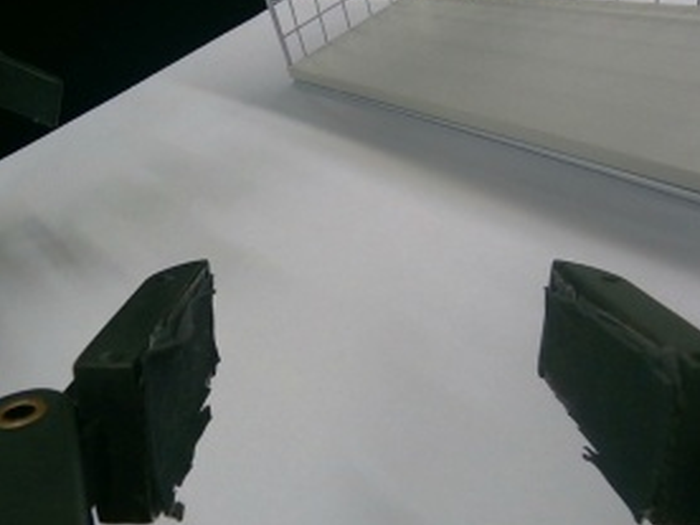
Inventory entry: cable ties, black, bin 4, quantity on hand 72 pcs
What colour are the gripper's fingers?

Very dark, almost black

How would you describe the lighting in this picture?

Dim, with soft shadows

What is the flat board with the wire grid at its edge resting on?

It is resting on a white surface.

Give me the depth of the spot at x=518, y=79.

339 mm

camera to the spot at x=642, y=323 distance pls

75 mm

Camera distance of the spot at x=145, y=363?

69 mm

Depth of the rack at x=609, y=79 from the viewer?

314 mm

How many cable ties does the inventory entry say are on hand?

The entry says there are 72 pcs on hand.

